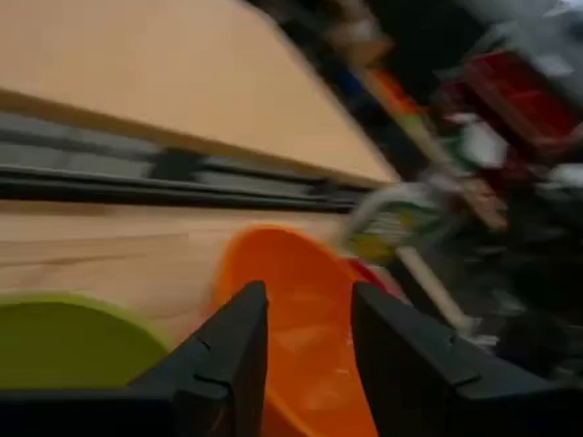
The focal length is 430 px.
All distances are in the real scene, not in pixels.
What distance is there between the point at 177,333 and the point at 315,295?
143mm

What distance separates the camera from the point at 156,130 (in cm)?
51.7

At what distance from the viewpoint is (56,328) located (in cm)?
23.7

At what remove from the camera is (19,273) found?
31.3cm

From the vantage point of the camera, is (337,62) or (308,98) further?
(337,62)

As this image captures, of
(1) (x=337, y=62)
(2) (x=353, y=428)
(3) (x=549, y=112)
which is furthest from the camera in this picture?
(3) (x=549, y=112)

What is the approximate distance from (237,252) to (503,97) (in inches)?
166.29

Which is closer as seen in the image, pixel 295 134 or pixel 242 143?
pixel 242 143

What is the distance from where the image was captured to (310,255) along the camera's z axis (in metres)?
0.449

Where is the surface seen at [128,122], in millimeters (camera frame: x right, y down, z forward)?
(-186, -110, 484)

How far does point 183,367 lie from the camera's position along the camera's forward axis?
6.2 cm

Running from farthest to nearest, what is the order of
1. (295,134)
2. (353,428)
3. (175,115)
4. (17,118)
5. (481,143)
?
(295,134)
(481,143)
(175,115)
(17,118)
(353,428)

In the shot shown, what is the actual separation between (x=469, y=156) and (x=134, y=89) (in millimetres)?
472

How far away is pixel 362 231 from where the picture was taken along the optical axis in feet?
2.293

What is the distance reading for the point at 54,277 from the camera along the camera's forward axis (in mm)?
331

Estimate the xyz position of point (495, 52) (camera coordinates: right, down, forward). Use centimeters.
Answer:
(181.2, -148.4, 388.7)

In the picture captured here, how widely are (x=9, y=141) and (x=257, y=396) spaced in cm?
38.9

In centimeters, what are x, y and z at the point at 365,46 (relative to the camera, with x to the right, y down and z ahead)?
(57.4, -133.7, 337.6)

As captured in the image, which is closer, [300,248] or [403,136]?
[300,248]

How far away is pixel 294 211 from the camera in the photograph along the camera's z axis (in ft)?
2.290

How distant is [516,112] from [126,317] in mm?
4349

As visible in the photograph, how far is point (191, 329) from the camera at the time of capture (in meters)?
0.392

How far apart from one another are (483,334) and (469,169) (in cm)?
30.7
